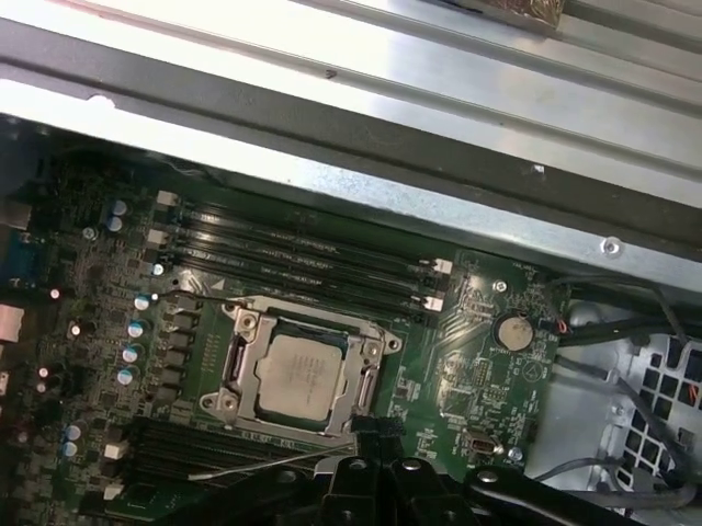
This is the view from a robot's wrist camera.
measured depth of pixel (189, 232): 24 cm
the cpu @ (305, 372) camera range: 24 cm
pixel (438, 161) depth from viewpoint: 9 cm
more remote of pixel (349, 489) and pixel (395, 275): pixel (395, 275)
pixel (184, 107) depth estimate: 9 cm
